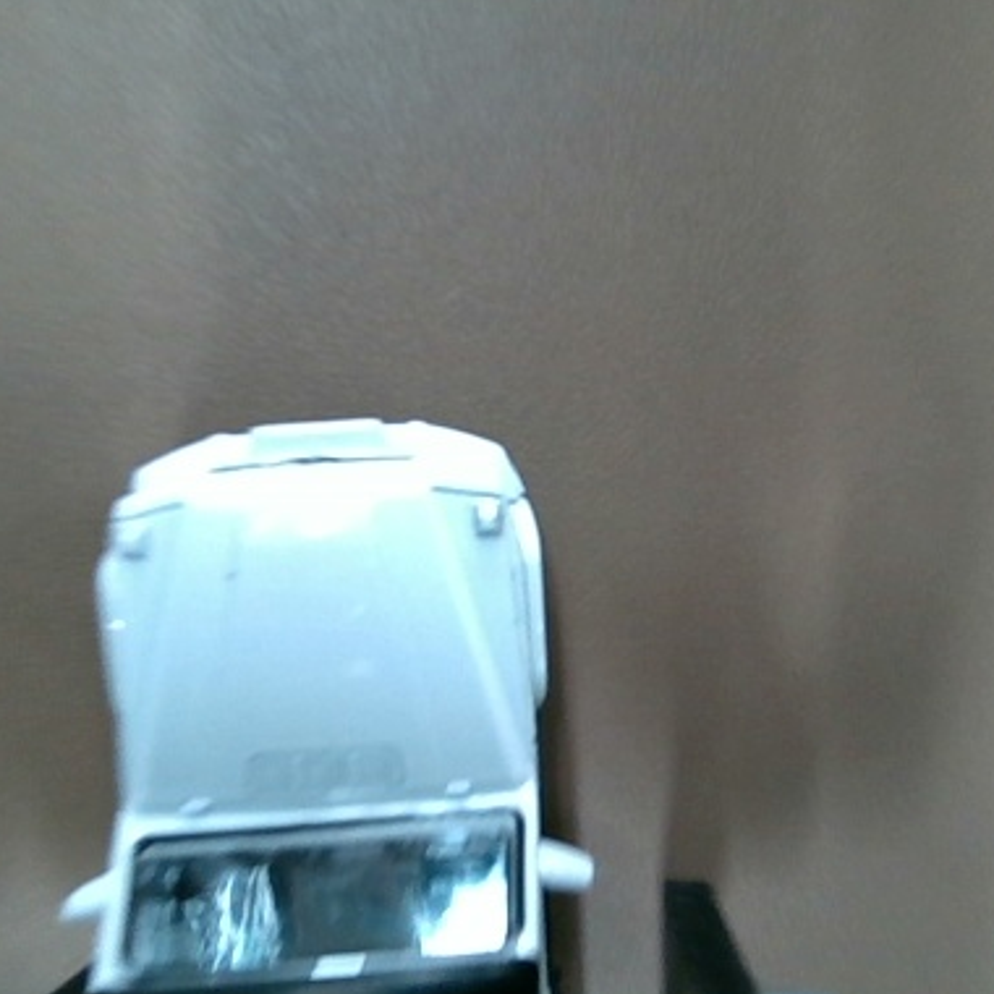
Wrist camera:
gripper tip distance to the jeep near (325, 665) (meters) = 0.071
